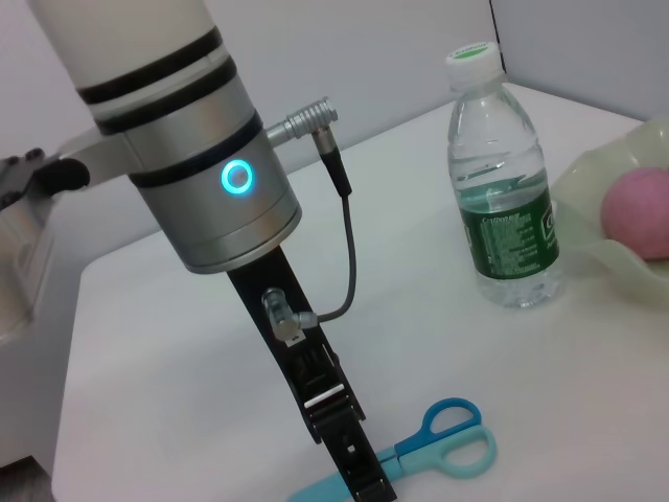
### How broad is the bottle seen at column 504, row 178? A rough figure will do.
about 2 in

### Tell me the distance between the pale plate seen at column 581, row 199 and the pink peach seen at column 638, row 209. A rough figure will do.
about 2 in

### Is it the bottle seen at column 504, row 178 or the pale plate seen at column 581, row 199 that's farther from the camera?
the pale plate

